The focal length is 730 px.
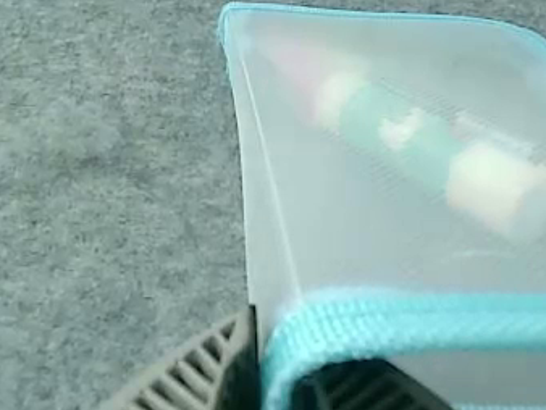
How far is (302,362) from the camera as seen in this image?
11.0cm

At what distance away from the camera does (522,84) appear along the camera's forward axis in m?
0.25

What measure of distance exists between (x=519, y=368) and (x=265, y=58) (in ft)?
0.45

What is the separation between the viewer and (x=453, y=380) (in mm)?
178

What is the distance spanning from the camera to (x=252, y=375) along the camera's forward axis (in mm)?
116

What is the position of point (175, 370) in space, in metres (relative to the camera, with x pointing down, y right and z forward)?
(0.024, -0.014, 0.110)

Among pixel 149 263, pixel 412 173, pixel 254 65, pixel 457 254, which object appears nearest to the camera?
pixel 457 254

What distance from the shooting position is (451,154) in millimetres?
211

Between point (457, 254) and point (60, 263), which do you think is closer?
point (457, 254)

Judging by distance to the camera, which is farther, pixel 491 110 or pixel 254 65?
pixel 254 65

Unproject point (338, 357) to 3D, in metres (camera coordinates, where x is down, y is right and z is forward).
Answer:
(0.023, 0.010, 0.109)

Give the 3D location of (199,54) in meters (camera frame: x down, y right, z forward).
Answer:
(-0.059, -0.029, 0.291)

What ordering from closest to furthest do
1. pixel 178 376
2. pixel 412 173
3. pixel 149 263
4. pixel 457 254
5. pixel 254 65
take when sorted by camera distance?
1. pixel 178 376
2. pixel 457 254
3. pixel 412 173
4. pixel 149 263
5. pixel 254 65

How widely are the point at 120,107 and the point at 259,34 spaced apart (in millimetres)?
58

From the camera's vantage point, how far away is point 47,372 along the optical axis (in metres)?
0.21

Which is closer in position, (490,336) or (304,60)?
(490,336)

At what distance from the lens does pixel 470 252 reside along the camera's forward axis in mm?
184

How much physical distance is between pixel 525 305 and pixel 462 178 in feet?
0.30

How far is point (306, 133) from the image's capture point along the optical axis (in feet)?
0.70

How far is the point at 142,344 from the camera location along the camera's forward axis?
0.21 meters

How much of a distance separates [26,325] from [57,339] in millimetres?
11

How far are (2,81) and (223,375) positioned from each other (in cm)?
21.1
